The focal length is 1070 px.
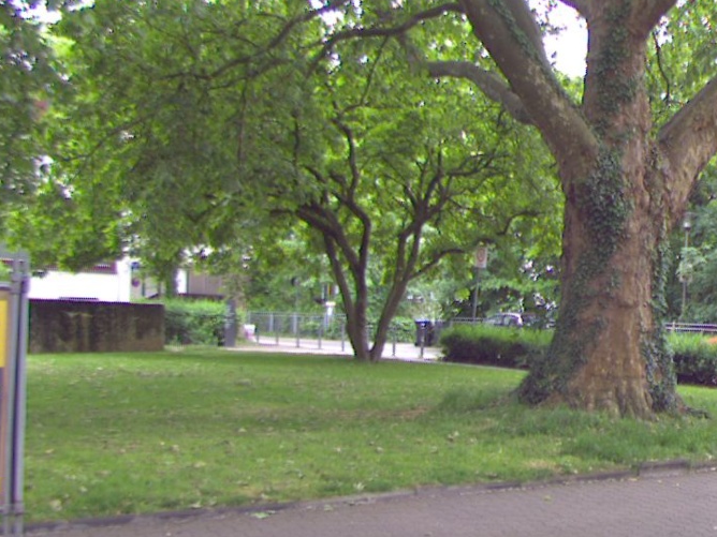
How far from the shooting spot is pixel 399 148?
83.3 ft

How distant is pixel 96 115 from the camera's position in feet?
62.7

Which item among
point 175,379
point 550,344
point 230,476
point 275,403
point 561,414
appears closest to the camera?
point 230,476

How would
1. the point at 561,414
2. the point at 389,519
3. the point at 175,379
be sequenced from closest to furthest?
the point at 389,519 < the point at 561,414 < the point at 175,379

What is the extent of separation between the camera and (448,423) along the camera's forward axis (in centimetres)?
1114

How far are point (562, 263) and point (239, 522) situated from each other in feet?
20.5

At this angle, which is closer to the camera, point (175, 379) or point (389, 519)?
point (389, 519)

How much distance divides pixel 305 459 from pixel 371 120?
60.4ft

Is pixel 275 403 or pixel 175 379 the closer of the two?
pixel 275 403

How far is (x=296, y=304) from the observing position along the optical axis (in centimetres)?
5400

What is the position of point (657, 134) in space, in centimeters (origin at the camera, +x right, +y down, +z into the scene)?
(363, -161, 1277)

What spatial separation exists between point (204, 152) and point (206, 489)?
11146mm

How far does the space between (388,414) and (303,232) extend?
19.0 metres

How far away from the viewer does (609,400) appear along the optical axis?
38.3 ft

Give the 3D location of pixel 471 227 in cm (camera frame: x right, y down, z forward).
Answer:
(331, -116, 3123)

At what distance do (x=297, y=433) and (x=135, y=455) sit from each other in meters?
1.89

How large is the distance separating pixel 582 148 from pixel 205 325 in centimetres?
2480

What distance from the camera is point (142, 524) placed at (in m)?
7.23

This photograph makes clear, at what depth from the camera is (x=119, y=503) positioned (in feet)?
24.9

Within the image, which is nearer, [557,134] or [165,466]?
[165,466]

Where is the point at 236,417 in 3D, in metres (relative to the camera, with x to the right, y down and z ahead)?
(-1.29, 1.59, 12.19)

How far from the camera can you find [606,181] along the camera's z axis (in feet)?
38.4

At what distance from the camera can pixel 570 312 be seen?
12097 mm
